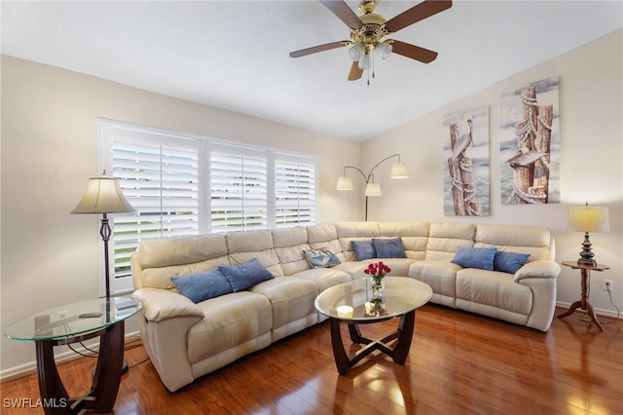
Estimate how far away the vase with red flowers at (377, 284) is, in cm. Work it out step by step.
Edges: (380, 261), (370, 301)
True size parallel to the image plane ≈ 37.6 cm
Size in pixels = √((380 − 370)² + (301 − 261)²) = 41 px
Focal length ≈ 280 px
Distance from the camera = focal length × true size / size in pixels = 280 × 37.6 / 41 = 256.8 cm
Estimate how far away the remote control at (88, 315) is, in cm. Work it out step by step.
Edges: (78, 316), (102, 314)
True size parallel to the image plane ≈ 16.1 cm
Size in pixels = √((102 − 78)² + (316 − 314)²) = 24 px
Distance from the camera = focal length × true size / size in pixels = 280 × 16.1 / 24 = 187.8 cm
